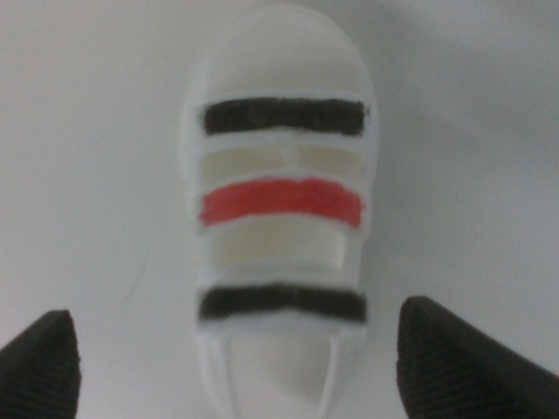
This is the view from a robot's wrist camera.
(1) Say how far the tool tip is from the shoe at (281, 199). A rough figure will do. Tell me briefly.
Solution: The shoe at (281, 199) is 0.03 meters away.
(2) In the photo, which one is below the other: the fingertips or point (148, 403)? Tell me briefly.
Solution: In the photo, point (148, 403) is below the fingertips.
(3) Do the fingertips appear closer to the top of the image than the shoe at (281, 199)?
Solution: No.
